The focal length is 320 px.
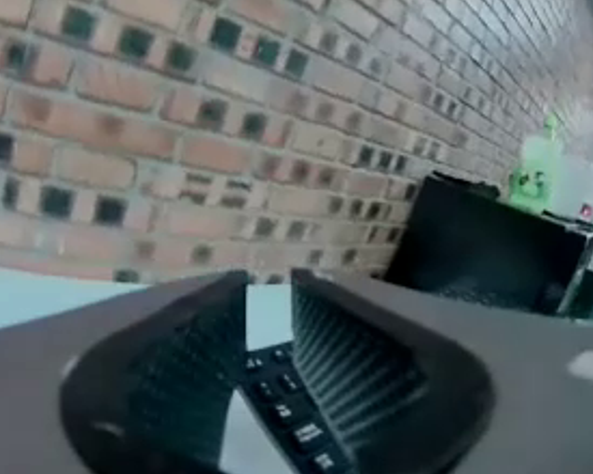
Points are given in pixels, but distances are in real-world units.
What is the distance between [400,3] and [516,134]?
89.9cm

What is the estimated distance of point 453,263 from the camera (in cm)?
76.7

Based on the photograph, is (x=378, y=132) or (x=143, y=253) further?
(x=378, y=132)

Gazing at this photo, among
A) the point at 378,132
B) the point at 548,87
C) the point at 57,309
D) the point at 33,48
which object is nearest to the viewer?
the point at 33,48

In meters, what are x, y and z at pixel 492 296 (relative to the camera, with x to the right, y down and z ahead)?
(0.416, 0.148, 0.692)

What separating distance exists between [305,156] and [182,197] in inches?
9.20

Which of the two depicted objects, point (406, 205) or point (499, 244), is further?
point (406, 205)

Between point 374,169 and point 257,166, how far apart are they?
0.295 metres

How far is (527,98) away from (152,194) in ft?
4.535

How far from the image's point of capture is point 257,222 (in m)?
0.601

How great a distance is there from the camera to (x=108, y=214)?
440 mm

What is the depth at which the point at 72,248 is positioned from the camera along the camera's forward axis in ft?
1.426

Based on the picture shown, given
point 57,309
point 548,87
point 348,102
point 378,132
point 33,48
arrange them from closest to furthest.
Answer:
1. point 33,48
2. point 57,309
3. point 348,102
4. point 378,132
5. point 548,87

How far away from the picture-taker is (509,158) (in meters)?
1.187

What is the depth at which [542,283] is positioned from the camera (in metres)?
0.609

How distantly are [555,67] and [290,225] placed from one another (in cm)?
153.8

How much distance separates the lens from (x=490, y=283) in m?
0.698

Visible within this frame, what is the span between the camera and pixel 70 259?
1.447 ft

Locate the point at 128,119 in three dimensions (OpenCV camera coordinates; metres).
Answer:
(-0.229, -0.147, 0.384)

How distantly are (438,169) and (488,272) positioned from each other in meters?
0.319

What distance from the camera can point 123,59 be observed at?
337mm

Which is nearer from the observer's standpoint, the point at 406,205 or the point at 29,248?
the point at 29,248

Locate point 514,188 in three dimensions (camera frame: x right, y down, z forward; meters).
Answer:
(0.503, -0.079, 0.699)
